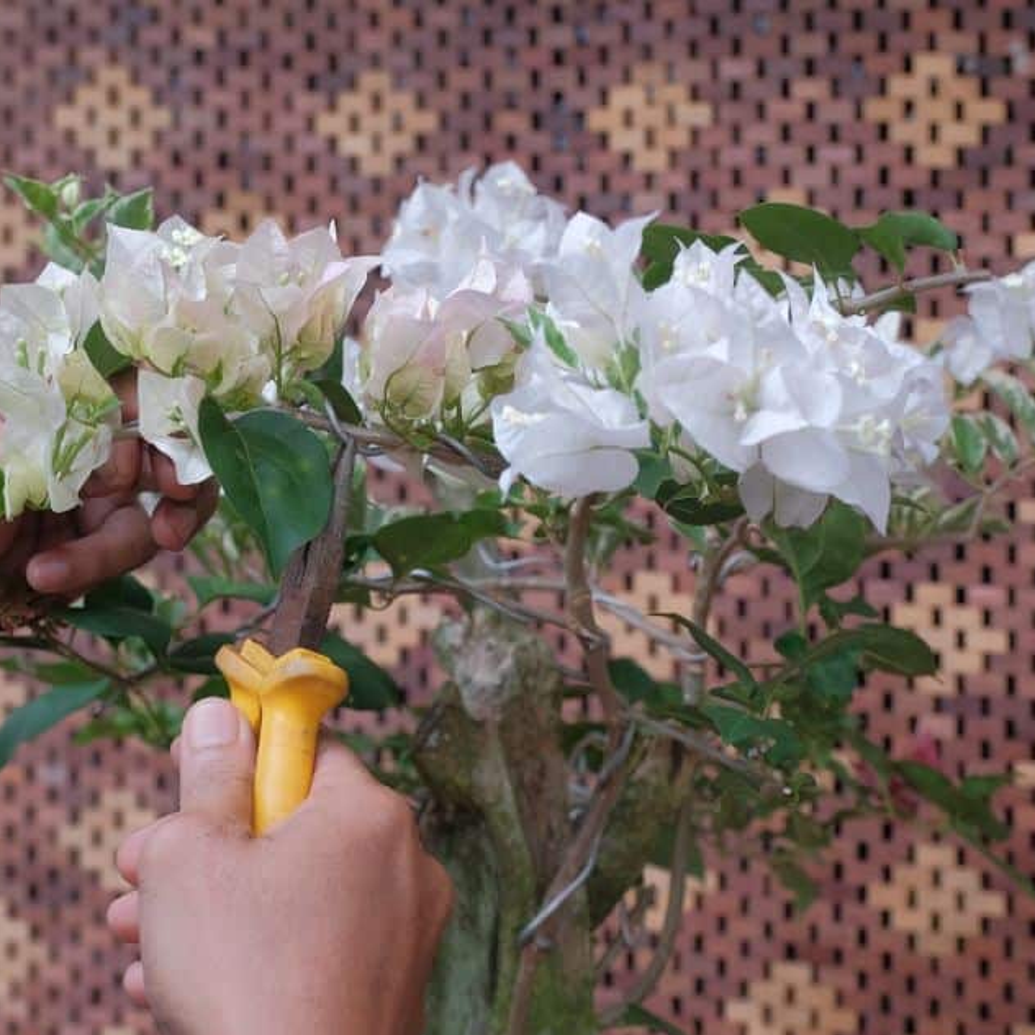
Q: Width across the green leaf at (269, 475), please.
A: approx. 1.4 in
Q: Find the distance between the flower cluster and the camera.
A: approx. 33.0 in
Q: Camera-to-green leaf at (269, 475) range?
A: approx. 33.6 in
